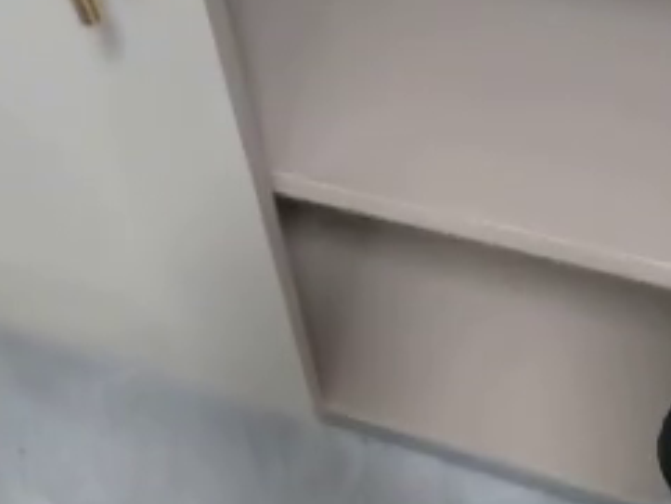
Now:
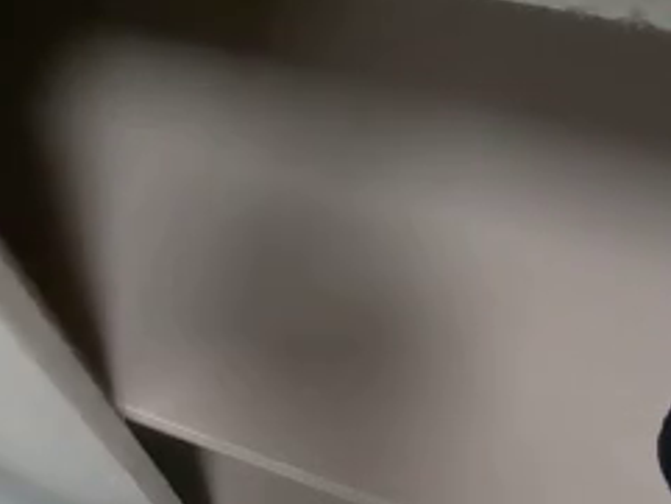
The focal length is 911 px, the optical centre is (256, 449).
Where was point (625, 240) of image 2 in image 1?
out of view
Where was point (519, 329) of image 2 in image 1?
[616, 126]
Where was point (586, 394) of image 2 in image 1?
out of view
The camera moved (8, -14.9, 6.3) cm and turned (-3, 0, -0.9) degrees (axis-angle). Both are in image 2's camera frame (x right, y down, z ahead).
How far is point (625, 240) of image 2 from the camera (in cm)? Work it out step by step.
Same point in image 1: out of view, so can't triangulate
Depth by eye ≈ 44.1 cm
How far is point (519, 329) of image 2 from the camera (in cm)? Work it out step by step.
Same point in image 1: (616, 126)
Lens distortion: small
With the camera's turn undone = (616, 126) rotated by (3, 0, 0.9) degrees = (629, 77)
Shift in y = 77 − 329 = -252 px
Pixels from centre = 77 − 449 = -372 px
Depth = (focal length × move down − pixels from centre × move ahead) ÷ shift = (911 × (-14.9) − (-372) × 6.3) ÷ (-252) = (-13573.9 − (-2343.6)) ÷ (-252) = -11230.3 ÷ (-252) = 44.6 cm
